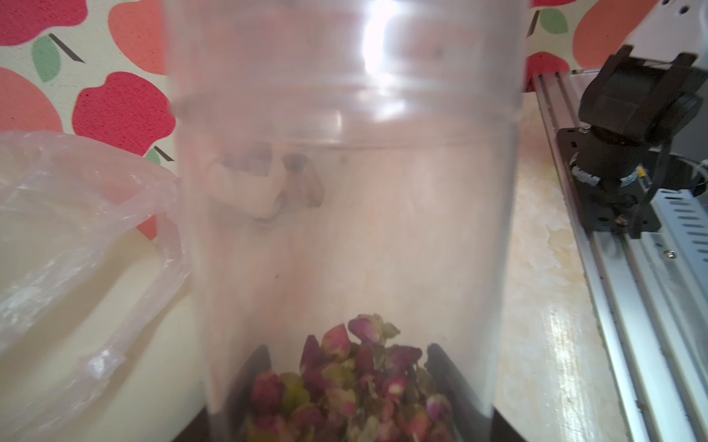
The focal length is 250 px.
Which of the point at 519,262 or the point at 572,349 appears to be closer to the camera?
the point at 572,349

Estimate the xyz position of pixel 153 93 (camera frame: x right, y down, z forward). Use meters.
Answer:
(-0.422, -0.249, 0.533)

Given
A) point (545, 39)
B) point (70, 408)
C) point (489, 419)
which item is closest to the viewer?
point (489, 419)

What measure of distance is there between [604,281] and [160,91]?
0.818 metres

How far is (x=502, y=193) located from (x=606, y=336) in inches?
7.41

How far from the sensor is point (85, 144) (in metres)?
0.192

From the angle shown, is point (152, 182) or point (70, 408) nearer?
point (70, 408)

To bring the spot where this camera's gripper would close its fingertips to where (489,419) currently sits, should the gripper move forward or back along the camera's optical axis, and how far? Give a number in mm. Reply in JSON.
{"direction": "back", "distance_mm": 32}

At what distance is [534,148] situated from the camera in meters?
0.420

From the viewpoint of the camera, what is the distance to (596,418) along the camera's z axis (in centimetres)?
21.3

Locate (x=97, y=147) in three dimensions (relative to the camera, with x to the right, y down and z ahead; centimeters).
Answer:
(-20.4, -5.2, 20.0)

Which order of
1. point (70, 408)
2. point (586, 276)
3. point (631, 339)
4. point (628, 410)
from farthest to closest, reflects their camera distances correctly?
point (586, 276)
point (631, 339)
point (628, 410)
point (70, 408)

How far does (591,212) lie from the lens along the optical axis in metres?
0.317

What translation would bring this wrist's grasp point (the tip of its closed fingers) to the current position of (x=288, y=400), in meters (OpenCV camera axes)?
(-0.054, 0.101, 0.122)

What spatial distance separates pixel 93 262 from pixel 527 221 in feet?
1.457

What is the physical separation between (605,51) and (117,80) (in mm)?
966

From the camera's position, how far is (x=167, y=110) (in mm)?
558

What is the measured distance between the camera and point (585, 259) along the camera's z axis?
11.53 inches

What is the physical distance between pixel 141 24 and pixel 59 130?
0.257 metres

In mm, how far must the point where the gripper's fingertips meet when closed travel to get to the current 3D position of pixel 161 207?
200

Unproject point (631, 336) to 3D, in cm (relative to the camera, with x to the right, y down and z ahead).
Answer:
(27.4, 10.9, 23.9)

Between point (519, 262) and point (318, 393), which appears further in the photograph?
point (519, 262)

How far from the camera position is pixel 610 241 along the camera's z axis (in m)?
0.299

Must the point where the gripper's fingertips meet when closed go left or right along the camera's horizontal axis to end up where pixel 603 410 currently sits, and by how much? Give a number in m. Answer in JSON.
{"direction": "right", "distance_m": 0.221}

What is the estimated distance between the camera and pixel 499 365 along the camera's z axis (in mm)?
251

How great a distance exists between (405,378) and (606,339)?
0.206 meters

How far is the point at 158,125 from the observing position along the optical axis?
0.545m
